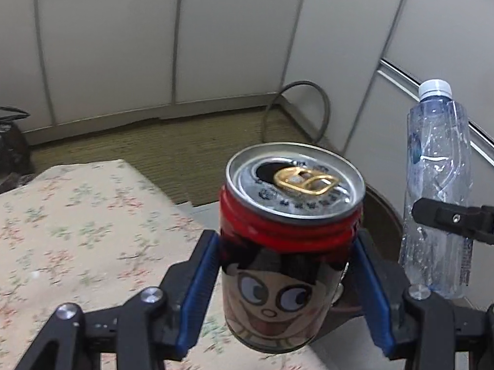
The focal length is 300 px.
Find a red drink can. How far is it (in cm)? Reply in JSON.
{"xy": [289, 199], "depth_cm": 9.8}
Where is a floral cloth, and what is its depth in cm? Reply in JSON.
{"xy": [92, 233], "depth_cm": 34.4}
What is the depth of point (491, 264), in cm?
50.3
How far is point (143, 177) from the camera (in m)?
0.449
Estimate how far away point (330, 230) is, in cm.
9.4
